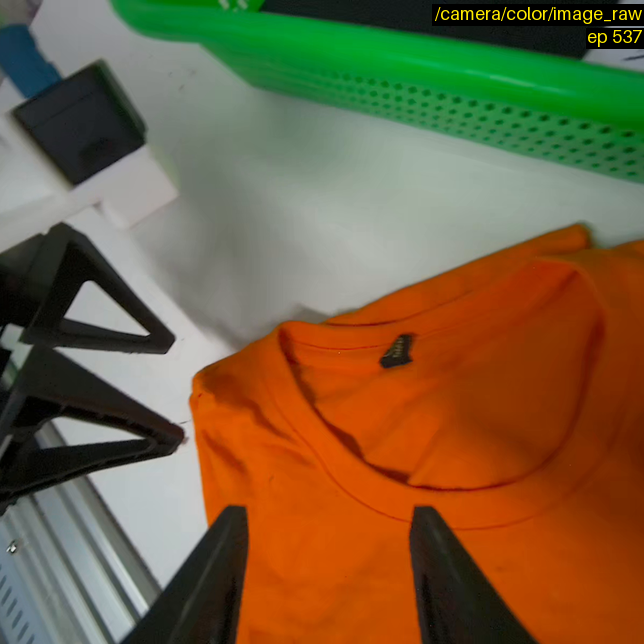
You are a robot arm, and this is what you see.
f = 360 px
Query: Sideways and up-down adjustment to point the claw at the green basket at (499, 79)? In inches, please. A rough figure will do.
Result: 2 to the right, 4 up
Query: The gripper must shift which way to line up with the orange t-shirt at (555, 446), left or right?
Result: right
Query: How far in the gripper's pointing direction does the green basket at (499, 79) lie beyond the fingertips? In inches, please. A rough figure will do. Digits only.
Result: 3
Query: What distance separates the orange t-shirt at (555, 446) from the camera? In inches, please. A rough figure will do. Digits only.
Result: 6
